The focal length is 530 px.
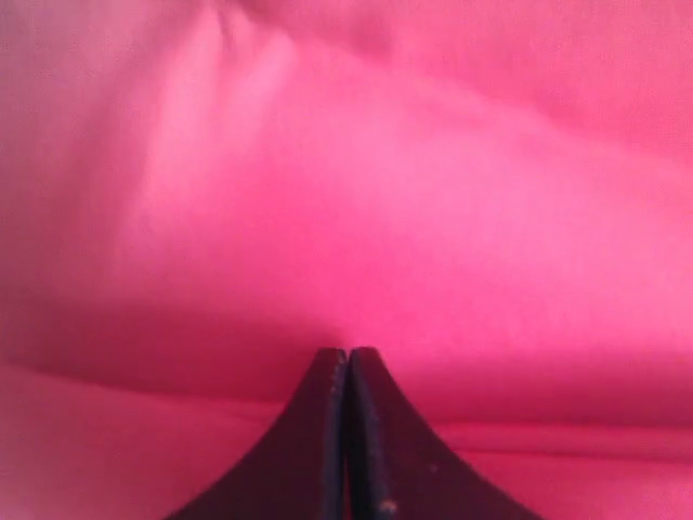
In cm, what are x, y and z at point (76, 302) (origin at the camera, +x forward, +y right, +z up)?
(13.6, -6.7, -1.6)

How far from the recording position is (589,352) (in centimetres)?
12.0

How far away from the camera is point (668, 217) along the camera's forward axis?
0.117 metres

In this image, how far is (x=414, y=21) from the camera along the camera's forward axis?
4.87 inches

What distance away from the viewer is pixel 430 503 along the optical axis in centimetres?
6.4

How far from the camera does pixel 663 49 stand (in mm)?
116

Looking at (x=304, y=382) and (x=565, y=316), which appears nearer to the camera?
(x=304, y=382)

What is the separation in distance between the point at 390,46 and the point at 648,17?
0.056 metres

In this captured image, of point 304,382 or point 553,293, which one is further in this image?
point 553,293

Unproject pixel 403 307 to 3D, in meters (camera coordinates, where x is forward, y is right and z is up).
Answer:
(0.126, 0.014, -0.016)

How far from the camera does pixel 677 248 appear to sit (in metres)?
0.117

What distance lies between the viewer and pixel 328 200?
12.8cm

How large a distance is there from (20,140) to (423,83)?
103 millimetres

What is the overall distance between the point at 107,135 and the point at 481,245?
96mm

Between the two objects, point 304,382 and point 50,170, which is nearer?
point 304,382

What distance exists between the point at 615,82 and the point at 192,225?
103 millimetres

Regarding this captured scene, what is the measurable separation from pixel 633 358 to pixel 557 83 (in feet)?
0.207

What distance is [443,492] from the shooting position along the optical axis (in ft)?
0.217

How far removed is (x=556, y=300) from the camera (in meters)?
0.121

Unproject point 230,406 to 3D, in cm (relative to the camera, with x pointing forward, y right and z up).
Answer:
(13.3, -2.8, -4.2)
